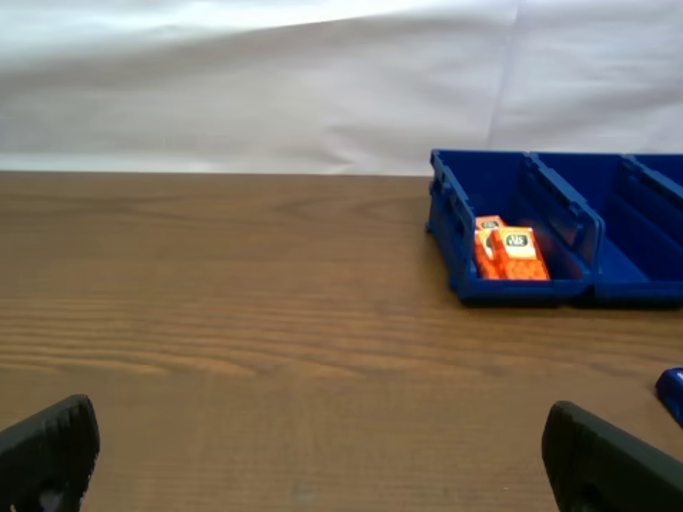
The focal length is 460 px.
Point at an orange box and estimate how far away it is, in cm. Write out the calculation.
Location: (518, 261)
Edges: (507, 227), (525, 279)
Size in pixels = sqrt((525 - 507)^2 + (279 - 227)^2) = 55 px
Physical size: about 4.7 cm
Distance = focal length * physical size / size in pixels = 460 * 4.7 / 55 = 39.3 cm
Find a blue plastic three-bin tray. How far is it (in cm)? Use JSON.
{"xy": [652, 223], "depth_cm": 41.5}
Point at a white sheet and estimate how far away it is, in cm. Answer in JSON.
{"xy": [233, 86], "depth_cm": 53.5}
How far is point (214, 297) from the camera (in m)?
0.393
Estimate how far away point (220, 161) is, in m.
0.585
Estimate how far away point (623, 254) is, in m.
0.445
